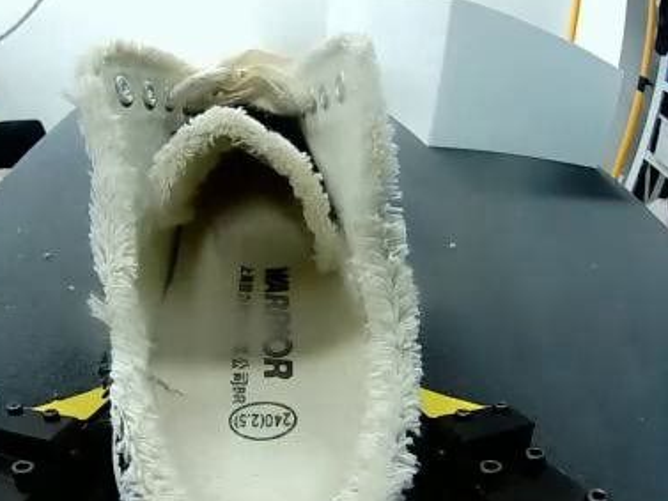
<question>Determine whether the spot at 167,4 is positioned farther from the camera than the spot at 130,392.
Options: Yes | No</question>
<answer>Yes</answer>
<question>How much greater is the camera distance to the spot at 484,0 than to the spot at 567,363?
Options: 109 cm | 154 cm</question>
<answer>109 cm</answer>
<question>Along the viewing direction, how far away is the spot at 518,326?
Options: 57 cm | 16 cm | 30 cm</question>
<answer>16 cm</answer>
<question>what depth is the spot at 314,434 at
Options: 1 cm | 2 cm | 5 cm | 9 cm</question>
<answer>9 cm</answer>
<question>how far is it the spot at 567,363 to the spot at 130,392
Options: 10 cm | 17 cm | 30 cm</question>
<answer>17 cm</answer>
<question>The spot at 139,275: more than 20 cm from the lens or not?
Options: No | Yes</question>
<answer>No</answer>
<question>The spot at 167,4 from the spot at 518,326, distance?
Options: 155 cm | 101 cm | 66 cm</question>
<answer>155 cm</answer>
